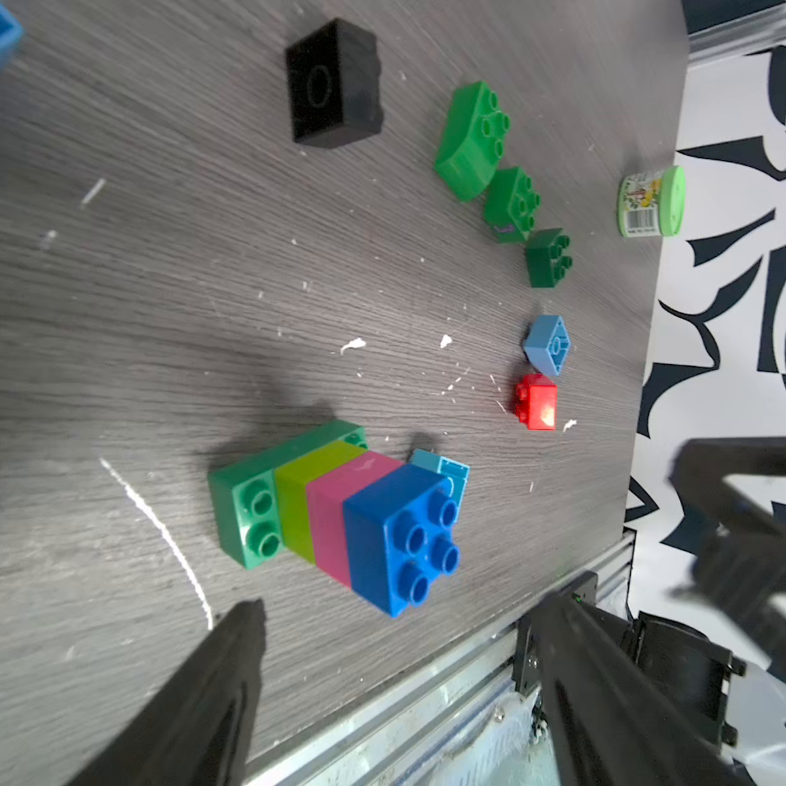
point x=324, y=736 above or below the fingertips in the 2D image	below
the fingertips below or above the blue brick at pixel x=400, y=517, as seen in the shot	below
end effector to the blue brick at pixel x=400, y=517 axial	3.8 cm
